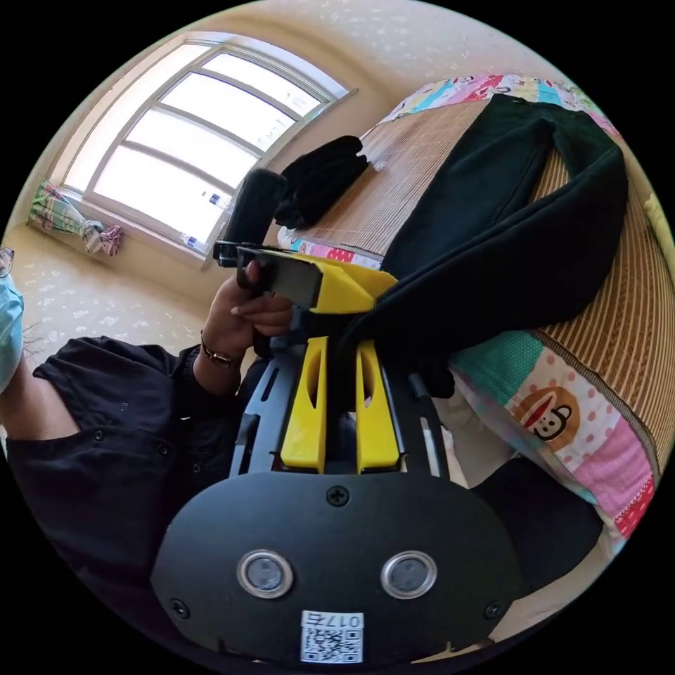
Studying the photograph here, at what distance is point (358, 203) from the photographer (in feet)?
1.603

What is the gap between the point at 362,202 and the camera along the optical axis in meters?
0.477

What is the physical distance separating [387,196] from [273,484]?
0.558 m

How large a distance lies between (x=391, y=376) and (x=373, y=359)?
0.55 inches

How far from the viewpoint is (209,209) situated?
1130 millimetres

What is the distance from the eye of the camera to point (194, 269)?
1.264 meters

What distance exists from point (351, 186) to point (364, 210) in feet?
0.781

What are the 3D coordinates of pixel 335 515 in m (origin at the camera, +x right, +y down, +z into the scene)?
(-0.001, 0.044, 0.039)

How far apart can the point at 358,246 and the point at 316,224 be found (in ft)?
1.130

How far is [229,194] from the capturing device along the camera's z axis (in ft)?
3.759

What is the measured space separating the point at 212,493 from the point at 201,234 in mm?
1814

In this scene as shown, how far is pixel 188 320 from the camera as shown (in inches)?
47.46

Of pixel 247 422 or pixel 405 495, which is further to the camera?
pixel 247 422

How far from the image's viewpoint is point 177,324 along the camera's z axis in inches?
43.00

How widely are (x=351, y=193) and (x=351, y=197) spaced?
0.032 metres

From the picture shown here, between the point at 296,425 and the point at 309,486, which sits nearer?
the point at 309,486

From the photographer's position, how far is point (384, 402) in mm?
78

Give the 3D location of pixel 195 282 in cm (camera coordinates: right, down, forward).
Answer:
(-117.8, -50.5, 131.5)

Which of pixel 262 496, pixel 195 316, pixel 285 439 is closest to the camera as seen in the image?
pixel 262 496

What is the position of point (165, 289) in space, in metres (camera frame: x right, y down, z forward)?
(-1.403, -0.443, 1.189)

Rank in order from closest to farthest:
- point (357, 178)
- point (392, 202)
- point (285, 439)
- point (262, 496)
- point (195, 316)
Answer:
1. point (262, 496)
2. point (285, 439)
3. point (392, 202)
4. point (357, 178)
5. point (195, 316)

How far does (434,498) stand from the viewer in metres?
0.041
